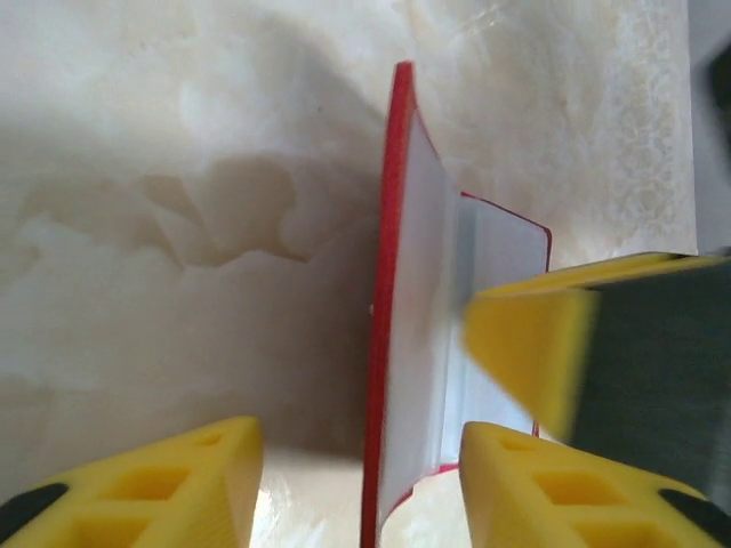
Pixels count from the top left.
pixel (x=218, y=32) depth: 10.7 centimeters.
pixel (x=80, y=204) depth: 8.6 centimeters.
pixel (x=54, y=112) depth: 8.3 centimeters.
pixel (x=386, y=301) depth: 8.3 centimeters.
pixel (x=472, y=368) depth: 15.9 centimeters.
